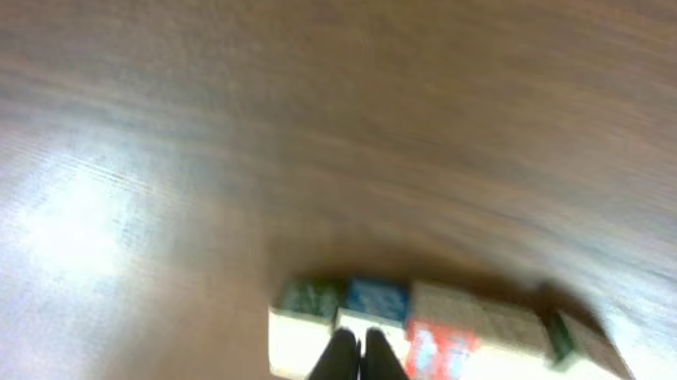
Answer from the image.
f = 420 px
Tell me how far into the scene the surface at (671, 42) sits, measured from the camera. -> Its depth is about 0.153 metres.
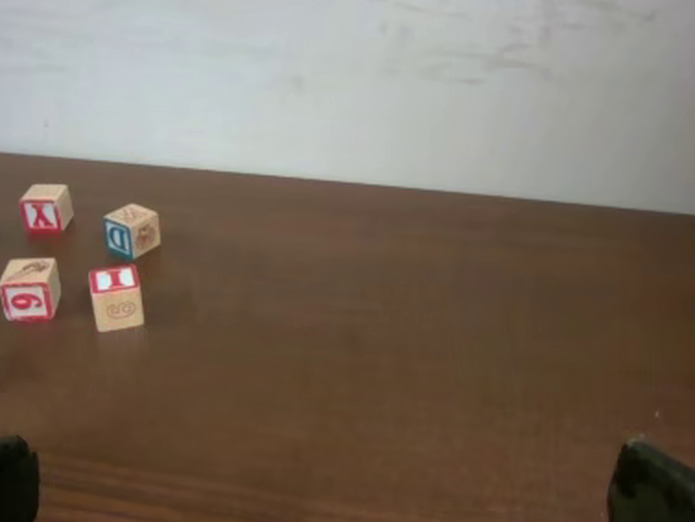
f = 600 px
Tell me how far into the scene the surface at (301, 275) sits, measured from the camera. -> Its depth is about 0.469 metres.
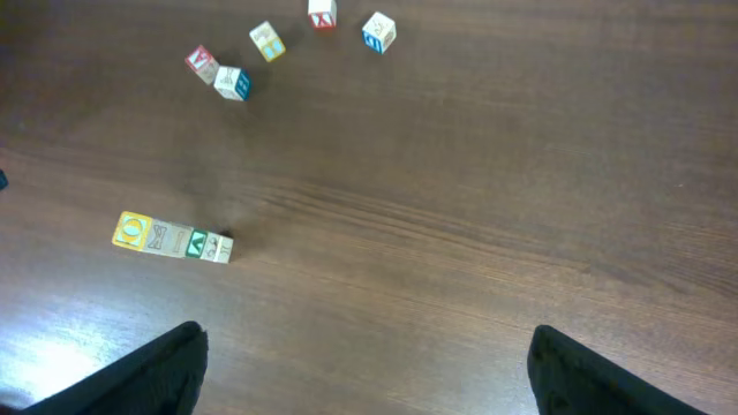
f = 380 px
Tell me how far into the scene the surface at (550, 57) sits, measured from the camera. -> Its depth is about 0.462 metres.
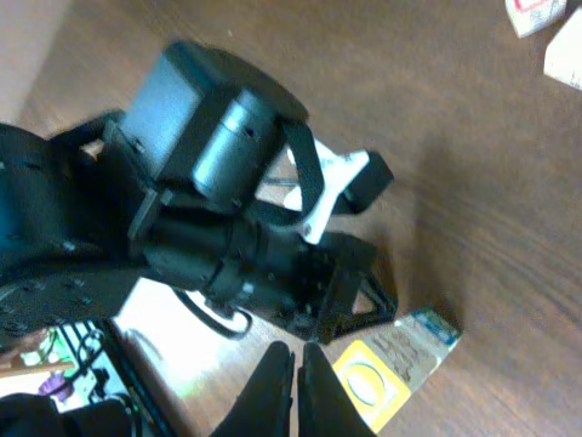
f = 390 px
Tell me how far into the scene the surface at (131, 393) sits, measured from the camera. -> Its depth is about 0.413 metres.
